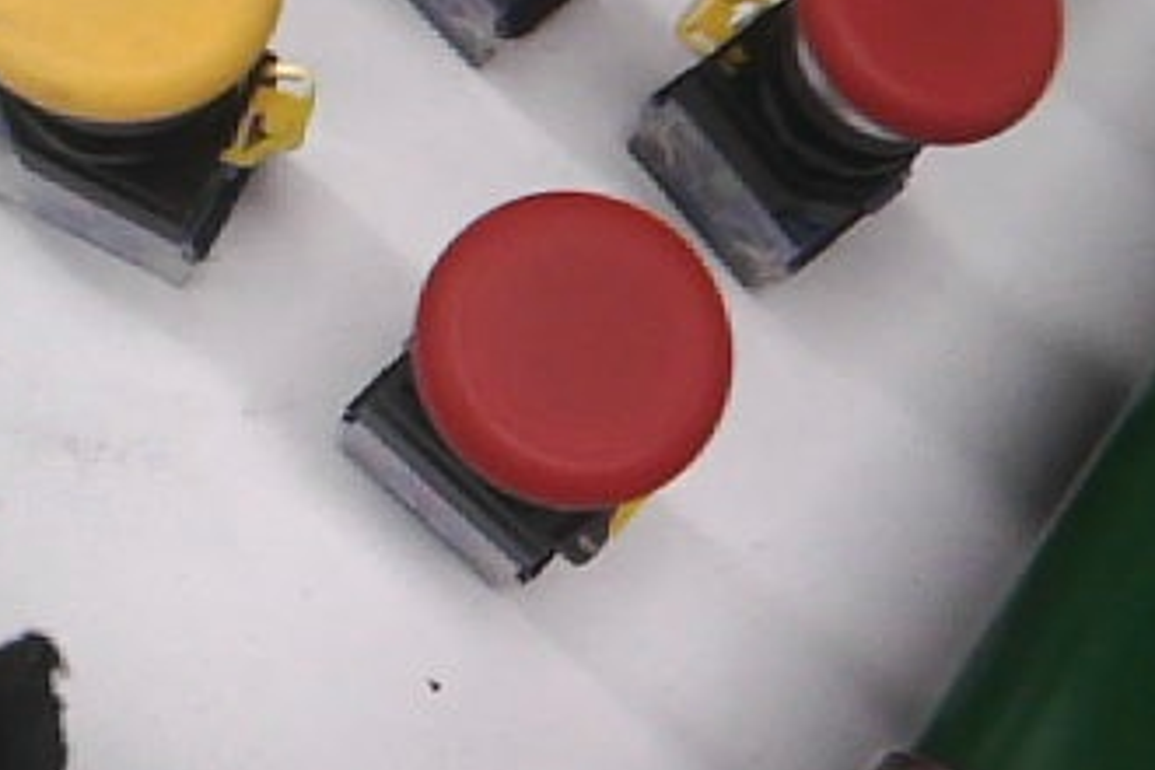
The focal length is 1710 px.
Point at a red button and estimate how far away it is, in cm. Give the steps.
Position in the image: (572, 337)
Edge pixels: (414, 351), (729, 351)
Size in pixels = 729 - 414 = 315 px
Actual size ≈ 3.7 cm
Distance from the camera = focal length * actual size / size in pixels = 1710 * 3.7 / 315 = 20.1 cm
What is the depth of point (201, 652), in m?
0.25
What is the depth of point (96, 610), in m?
0.25
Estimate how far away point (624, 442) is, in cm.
19.8
